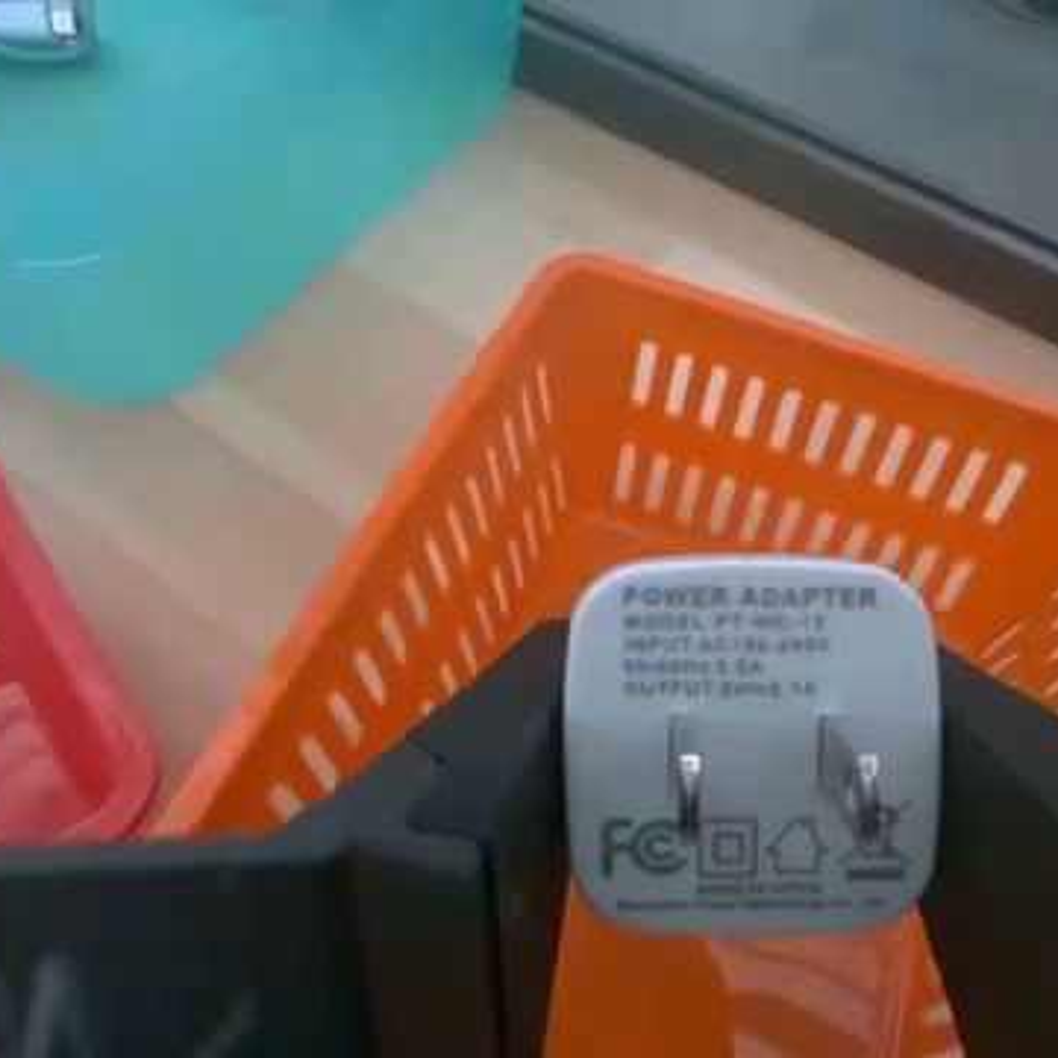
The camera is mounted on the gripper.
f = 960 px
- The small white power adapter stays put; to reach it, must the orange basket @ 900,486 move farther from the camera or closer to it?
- Closer
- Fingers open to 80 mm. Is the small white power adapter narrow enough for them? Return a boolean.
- True
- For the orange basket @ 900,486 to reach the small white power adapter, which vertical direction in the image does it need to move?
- Down
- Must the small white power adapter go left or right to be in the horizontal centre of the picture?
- Left
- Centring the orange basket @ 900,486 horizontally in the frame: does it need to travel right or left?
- Left
